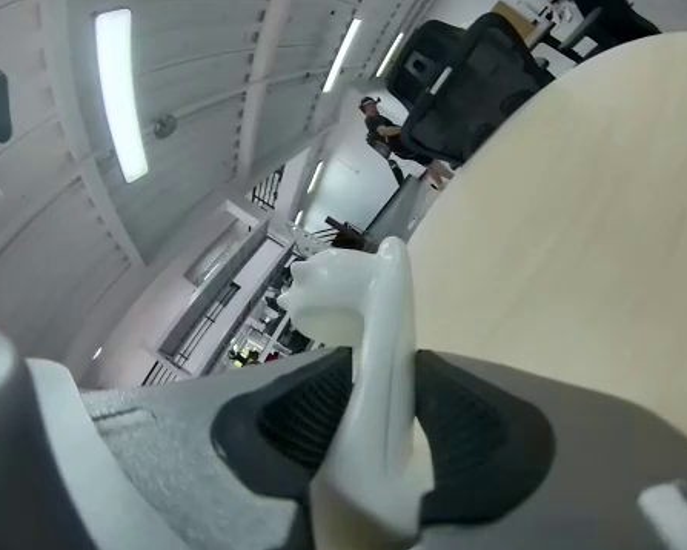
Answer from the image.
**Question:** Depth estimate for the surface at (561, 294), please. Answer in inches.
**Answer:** The depth is 7 in.

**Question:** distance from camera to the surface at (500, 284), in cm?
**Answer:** 29 cm.

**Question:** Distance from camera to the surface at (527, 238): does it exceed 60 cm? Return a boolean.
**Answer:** False

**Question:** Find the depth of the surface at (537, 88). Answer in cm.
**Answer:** 40 cm or so.

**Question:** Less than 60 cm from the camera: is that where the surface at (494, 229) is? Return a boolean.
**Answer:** True

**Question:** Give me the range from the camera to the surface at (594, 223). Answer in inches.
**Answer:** About 7 in from the camera.

